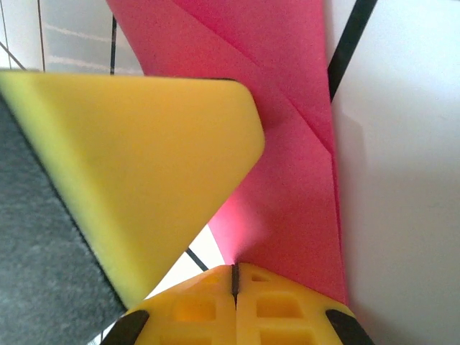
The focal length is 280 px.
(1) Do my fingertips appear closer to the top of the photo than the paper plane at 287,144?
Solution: No.
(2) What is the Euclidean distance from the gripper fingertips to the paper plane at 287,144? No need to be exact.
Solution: Roughly 5 centimeters.
